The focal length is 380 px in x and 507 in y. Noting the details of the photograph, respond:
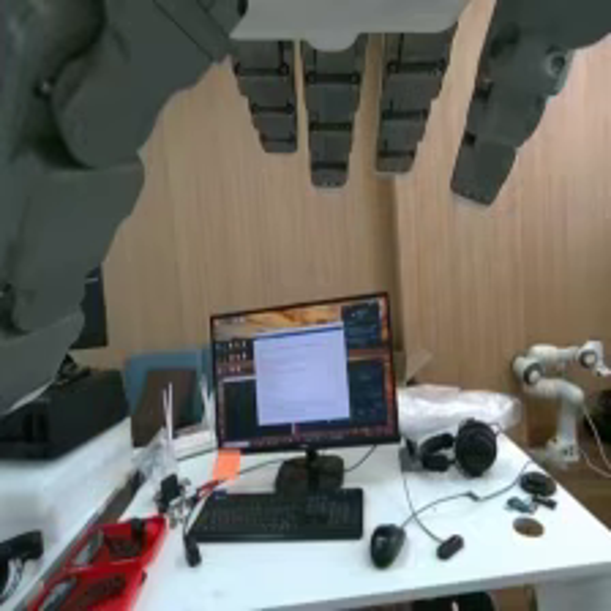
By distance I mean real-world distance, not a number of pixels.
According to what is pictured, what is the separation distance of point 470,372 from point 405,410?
168.8 centimetres

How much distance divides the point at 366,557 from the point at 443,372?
1922 millimetres

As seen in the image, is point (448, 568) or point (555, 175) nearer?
point (448, 568)

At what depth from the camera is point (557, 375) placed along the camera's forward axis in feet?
8.530

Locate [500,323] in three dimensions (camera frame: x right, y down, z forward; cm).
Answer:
(131.0, 9.9, 255.0)

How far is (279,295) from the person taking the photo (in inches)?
106.79

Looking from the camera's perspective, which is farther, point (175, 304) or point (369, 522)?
point (175, 304)

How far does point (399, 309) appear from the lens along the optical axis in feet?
8.601

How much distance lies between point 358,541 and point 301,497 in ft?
0.665

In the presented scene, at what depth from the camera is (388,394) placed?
103.9cm

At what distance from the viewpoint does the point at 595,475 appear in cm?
243.0

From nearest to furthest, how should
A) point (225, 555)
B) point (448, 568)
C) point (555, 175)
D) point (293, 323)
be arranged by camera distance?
point (448, 568) → point (225, 555) → point (293, 323) → point (555, 175)

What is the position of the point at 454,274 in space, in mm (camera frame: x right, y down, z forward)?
(977, -153, 2519)

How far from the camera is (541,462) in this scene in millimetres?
2447

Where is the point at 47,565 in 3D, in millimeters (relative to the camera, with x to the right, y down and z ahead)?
(-639, 482, 906)

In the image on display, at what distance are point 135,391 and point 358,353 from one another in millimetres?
2015

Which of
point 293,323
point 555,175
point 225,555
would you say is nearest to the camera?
point 225,555

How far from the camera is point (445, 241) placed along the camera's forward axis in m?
2.506

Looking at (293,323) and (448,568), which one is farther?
(293,323)

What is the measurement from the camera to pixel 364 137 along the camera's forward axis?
265.8 centimetres

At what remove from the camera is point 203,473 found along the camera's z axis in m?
1.210

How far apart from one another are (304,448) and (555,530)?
0.612 m

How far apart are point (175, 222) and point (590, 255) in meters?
2.904
